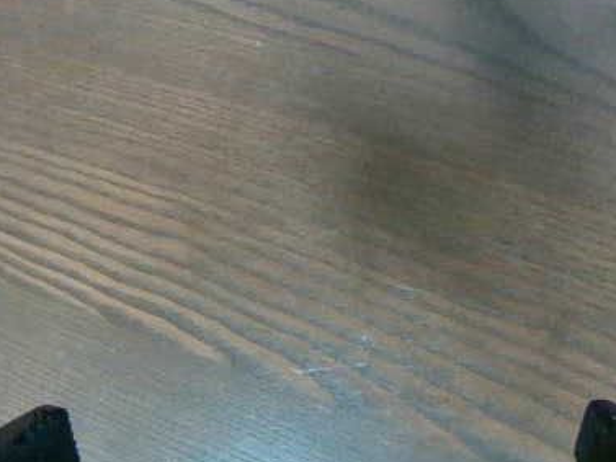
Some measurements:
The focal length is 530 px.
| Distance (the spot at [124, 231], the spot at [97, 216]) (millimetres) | 20 |
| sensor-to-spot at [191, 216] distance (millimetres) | 303 |
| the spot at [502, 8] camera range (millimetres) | 309 |
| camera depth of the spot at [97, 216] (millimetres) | 310 |
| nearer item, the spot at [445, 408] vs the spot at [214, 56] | spot at [445, 408] |
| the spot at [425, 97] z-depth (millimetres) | 303 |
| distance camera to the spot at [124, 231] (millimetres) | 306 |
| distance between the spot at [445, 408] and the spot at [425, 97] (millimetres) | 170 |
